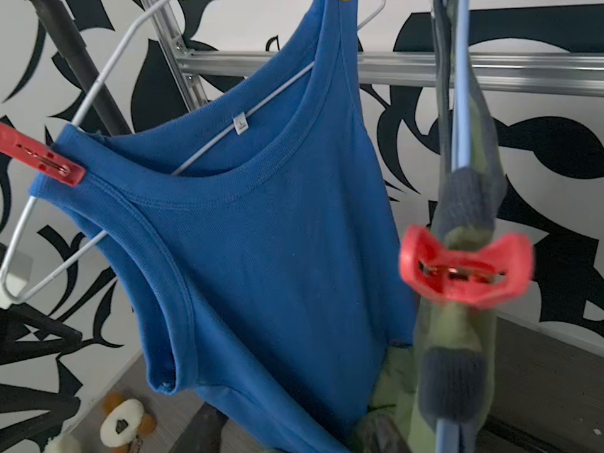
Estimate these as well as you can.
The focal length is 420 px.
Question: from the fingertips, is the red clothespin at (x=1, y=136) under 100 mm away
(Y/N)
Answer: N

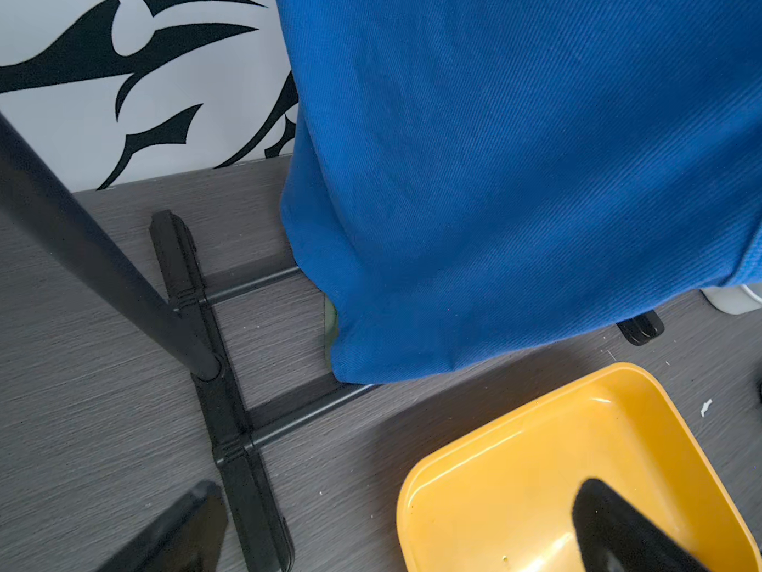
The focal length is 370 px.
Question: from the fingertips, is the yellow tray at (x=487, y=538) under 180 mm away
(Y/N)
Answer: N

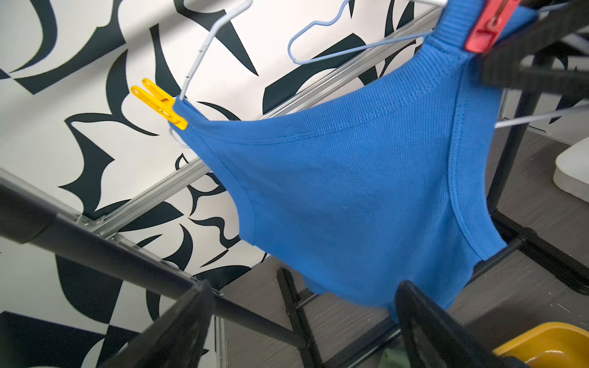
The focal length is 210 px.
Question: from the fingertips, is the red clothespin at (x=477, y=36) under 300 mm away
(Y/N)
Answer: Y

